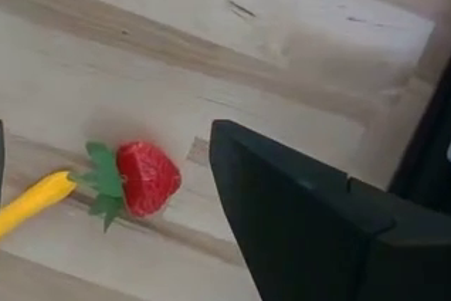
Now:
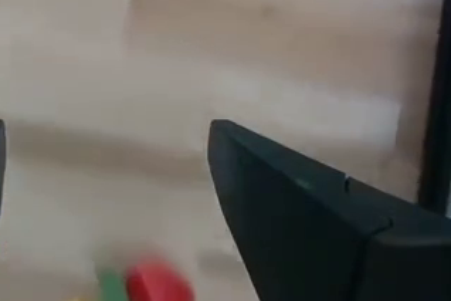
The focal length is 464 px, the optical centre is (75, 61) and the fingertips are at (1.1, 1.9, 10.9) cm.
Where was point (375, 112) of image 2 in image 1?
[405, 28]
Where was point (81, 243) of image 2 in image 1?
[75, 116]
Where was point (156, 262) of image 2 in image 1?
[149, 144]
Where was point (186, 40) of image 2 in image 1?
out of view
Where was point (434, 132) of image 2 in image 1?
out of view
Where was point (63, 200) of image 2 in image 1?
[61, 68]
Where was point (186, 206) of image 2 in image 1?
[188, 92]
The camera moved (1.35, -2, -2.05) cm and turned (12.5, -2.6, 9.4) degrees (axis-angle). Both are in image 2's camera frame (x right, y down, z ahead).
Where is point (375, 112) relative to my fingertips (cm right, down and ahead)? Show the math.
Match in image 1: (405, 28)
Lens distortion: small
Without the rotation = (405, 28) rotated by (-12.5, 2.6, -9.4) degrees = (434, 73)
Parallax in x = 434 − 375 = 59 px
Pixels from centre = 434 − 75 = 359 px
Depth = (focal length × move right − pixels from centre × move ahead) / parallax = (464 × 1.35 − 359 × (-2.05)) / 59 = (626.4 − (-735.95)) / 59 = 1362.35 / 59 = 23.1 cm
Right of the camera ≈ 15.1 cm
Down from the camera ≈ 2.6 cm
Offset = (right, down, depth) − fingertips = (15.1, 2.6, 23.1) − (1.1, 1.9, 10.9) = (14.0, 0.7, 12.2) cm
Between the fingers? no
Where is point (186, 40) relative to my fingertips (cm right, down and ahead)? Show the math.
Match in image 1: out of view, so can't triangulate
Estimated depth ≈ 23.4 cm
Right of the camera = (x − centre x) × depth / focal length = (186 − 75) × 23.4 / 464 = 5.6 cm
Down from the camera = (y − centre y) × depth / focal length = (40 − 61) × 23.4 / 464 = -1.1 cm
Offset = (right, down, depth) − fingertips = (5.6, -1.1, 23.4) − (1.1, 1.9, 10.9) = (4.5, -3.0, 12.5) cm
Between the fingers? no
